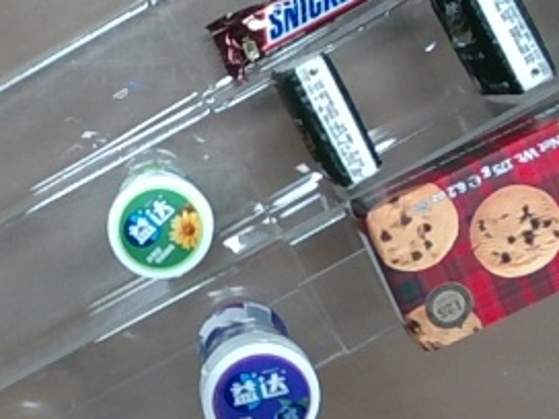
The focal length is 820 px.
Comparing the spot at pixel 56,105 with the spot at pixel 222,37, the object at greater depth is the spot at pixel 56,105.
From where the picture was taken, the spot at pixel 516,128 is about 41.0cm away.
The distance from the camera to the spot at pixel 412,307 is 41.2cm.
